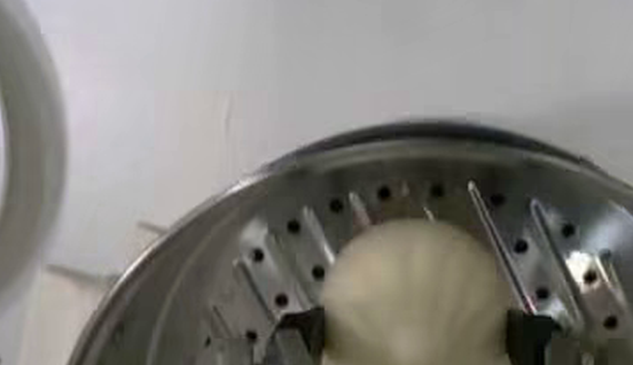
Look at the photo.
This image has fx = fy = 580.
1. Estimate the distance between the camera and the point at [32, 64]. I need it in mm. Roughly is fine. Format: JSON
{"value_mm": 436}
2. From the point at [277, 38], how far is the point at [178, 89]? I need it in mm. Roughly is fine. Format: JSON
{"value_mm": 79}
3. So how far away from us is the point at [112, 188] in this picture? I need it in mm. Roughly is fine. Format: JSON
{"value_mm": 442}
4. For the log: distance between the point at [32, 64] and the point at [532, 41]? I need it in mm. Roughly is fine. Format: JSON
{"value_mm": 350}
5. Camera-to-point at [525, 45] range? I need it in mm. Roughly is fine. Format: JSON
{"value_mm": 380}
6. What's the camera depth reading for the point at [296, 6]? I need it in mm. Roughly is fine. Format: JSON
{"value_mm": 402}
